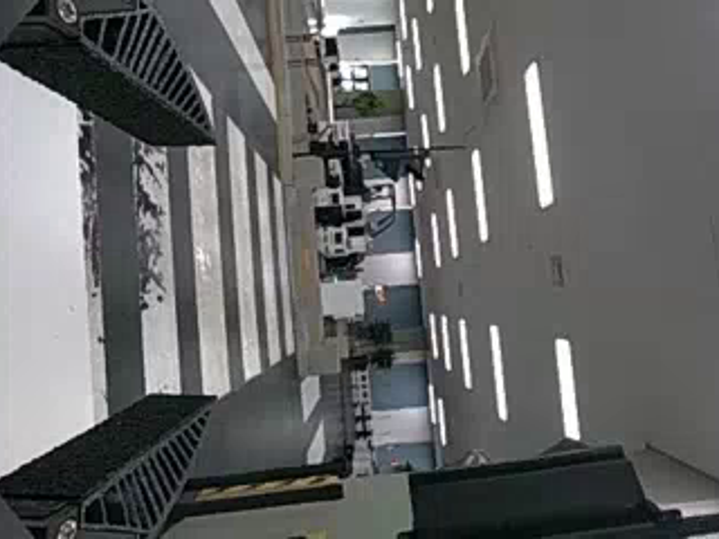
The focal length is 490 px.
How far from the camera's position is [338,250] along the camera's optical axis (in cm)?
951.2

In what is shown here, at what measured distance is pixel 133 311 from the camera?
7.585ft

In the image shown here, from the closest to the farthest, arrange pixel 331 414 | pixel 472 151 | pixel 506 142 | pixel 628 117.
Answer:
pixel 628 117
pixel 506 142
pixel 472 151
pixel 331 414

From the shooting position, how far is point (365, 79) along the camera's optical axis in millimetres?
13114

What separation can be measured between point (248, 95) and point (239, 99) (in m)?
0.419

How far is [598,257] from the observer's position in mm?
3328

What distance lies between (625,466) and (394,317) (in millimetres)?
13204

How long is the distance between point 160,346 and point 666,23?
10.072ft

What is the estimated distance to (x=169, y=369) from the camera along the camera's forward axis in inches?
103.90

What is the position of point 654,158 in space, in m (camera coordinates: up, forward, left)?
(0.611, 2.563, -1.619)

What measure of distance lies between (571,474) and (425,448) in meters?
13.872

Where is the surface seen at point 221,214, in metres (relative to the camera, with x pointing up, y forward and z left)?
(0.418, 3.765, 1.041)

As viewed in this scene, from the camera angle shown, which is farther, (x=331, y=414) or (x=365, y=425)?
(x=365, y=425)

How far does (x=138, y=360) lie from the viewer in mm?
2322

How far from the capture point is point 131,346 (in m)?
2.268

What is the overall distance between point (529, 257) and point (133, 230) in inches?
145.14

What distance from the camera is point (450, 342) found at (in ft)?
33.933

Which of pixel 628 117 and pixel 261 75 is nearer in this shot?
pixel 628 117

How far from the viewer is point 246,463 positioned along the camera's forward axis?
151.14 inches

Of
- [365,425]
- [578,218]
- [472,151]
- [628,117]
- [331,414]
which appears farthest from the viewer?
[365,425]

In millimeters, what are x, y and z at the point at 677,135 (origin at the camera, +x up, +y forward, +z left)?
(675, 2347, -1602)

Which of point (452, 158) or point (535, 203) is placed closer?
point (535, 203)

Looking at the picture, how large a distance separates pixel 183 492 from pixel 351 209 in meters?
7.928
